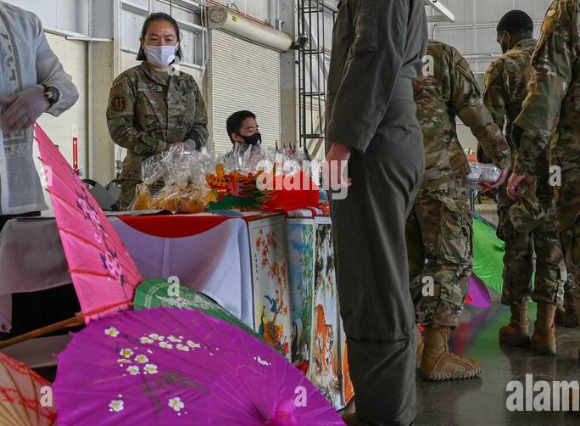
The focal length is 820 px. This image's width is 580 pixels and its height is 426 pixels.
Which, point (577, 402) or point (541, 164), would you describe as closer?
point (577, 402)

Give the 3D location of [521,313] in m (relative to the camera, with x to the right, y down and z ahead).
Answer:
(1.34, 0.58, 4.74)

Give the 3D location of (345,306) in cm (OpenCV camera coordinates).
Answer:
(18, 30, 262)

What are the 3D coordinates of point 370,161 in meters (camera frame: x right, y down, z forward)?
(0.25, -0.16, 2.58)

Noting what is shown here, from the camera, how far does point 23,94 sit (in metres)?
2.55

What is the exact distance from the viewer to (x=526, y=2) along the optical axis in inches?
944

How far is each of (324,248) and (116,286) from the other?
168 centimetres

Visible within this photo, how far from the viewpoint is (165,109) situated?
5.15 m

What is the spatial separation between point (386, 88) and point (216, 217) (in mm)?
700

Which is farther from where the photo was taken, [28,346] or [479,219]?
[479,219]

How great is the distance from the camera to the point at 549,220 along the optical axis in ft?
14.7

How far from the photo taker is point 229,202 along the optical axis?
316 cm

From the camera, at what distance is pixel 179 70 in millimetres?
13365

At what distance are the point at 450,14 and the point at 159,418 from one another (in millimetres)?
21218

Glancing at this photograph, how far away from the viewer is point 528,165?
3547 mm

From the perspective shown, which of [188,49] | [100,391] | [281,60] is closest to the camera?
[100,391]

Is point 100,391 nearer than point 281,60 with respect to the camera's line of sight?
Yes

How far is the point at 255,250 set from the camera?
2796 mm

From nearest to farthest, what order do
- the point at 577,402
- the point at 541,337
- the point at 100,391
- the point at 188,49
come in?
the point at 100,391
the point at 577,402
the point at 541,337
the point at 188,49

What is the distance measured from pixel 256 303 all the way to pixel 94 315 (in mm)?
1189

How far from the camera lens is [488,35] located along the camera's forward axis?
24.1 metres

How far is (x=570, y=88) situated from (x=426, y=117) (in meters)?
0.84

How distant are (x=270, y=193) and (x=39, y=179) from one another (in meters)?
0.91
